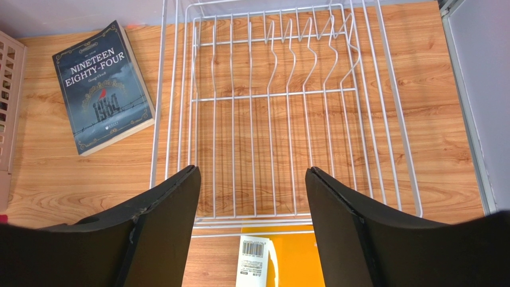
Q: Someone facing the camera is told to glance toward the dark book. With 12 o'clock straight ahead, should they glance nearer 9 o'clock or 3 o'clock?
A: 3 o'clock
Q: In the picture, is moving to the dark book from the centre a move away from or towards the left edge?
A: towards
